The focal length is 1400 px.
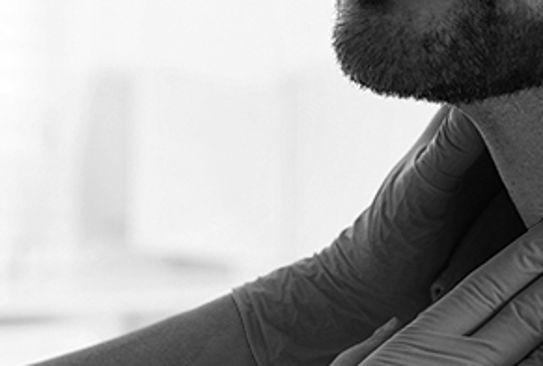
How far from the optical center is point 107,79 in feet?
9.78

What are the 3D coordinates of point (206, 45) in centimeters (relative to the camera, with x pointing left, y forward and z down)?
(14, 304, -29)

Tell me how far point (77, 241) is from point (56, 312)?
0.38m

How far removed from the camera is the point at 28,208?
294 cm

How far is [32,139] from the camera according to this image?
2941 mm

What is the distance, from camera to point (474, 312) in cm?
107

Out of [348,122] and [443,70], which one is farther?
[348,122]

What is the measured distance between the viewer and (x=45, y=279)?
292 centimetres

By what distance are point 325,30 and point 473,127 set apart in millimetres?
1924

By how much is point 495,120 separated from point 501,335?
18cm

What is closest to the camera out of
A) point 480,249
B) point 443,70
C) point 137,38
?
point 443,70

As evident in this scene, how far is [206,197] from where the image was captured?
303cm

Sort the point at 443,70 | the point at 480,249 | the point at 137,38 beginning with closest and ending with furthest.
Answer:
the point at 443,70 < the point at 480,249 < the point at 137,38

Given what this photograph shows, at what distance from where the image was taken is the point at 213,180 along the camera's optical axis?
3.02 meters

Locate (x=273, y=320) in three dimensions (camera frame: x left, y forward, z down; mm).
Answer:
(-2, 1304, 128)

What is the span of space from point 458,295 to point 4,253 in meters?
1.96

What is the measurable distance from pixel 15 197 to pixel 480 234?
5.98 ft

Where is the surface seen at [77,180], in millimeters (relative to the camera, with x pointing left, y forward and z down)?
(412, 2980, -6)

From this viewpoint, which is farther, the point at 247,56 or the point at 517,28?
the point at 247,56

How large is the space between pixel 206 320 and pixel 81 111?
1.70m

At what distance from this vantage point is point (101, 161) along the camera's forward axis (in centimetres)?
299

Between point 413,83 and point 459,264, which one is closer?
point 413,83

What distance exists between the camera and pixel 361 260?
4.21 ft
